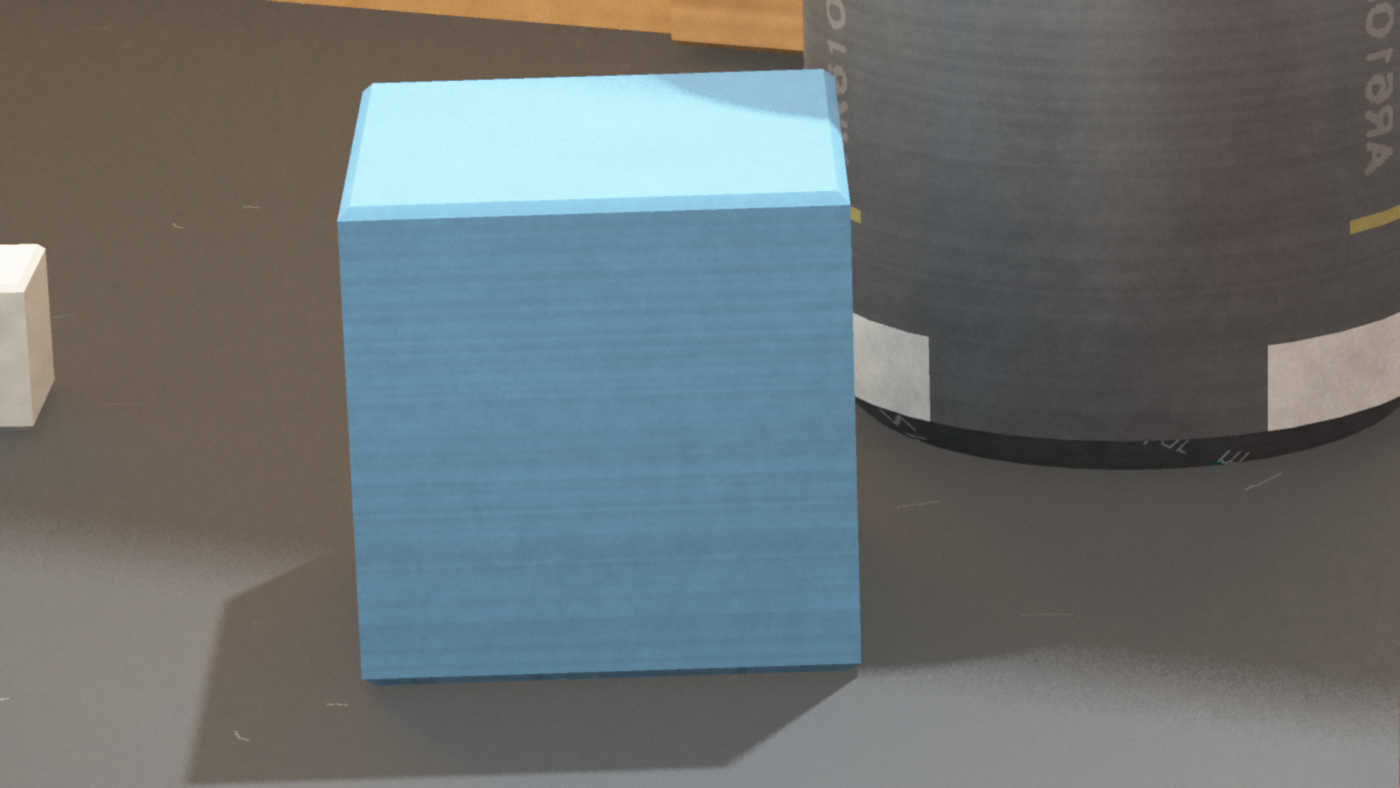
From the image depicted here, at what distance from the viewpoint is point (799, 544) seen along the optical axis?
0.654 metres

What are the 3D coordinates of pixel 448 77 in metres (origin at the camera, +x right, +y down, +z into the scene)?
(-0.043, -0.054, 0.937)

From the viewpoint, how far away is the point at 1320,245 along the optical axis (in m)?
0.718

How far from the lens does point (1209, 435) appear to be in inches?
28.38

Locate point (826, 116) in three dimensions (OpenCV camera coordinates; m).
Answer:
(0.015, -0.034, 0.674)

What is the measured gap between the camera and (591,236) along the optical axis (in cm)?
64.2

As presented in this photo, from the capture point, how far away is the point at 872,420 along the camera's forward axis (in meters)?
0.752

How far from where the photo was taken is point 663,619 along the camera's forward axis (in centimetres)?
65.6

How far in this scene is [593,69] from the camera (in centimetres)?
94.0

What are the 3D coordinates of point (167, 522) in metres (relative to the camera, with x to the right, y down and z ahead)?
(-0.069, 0.017, 0.720)

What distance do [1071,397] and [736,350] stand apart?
0.282 ft

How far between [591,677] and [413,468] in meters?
0.034

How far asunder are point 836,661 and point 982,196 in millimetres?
84

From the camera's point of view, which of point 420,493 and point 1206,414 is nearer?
point 420,493

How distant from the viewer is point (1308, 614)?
0.674 m

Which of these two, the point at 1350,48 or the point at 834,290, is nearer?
the point at 834,290

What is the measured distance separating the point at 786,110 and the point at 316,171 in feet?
0.714

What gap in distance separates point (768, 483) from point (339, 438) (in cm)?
11.5

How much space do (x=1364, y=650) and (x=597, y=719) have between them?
3.66 inches

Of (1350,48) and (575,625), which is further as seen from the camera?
(1350,48)

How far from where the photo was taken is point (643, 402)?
64.8 centimetres
